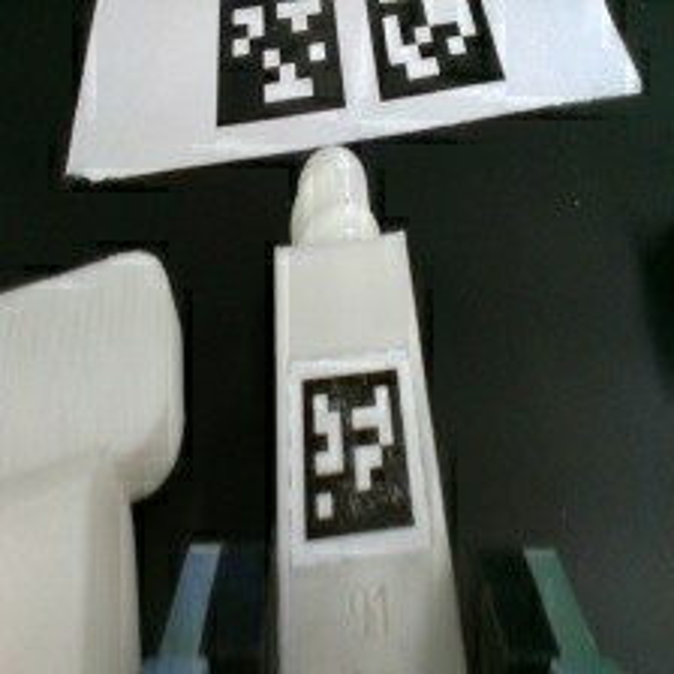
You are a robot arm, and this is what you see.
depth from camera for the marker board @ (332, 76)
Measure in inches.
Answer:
approximately 7.3 in
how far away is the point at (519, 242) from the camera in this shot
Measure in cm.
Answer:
approximately 15.4 cm
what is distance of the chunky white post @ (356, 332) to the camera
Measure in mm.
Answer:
approximately 91 mm
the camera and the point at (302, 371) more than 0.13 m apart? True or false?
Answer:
false
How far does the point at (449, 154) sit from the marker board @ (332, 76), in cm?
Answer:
approximately 5.0 cm
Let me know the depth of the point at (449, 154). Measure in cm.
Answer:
approximately 16.9 cm
